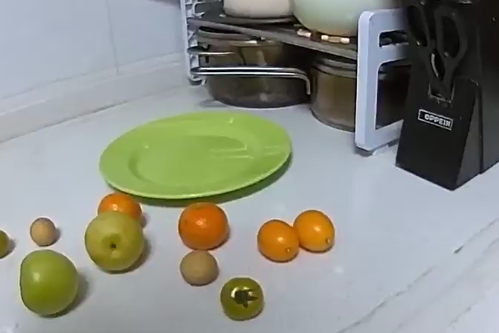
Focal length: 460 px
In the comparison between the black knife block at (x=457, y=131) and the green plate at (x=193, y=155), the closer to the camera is the black knife block.
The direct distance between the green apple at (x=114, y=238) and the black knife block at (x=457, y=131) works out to 34 cm.
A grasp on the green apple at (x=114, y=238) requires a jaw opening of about 5 cm.
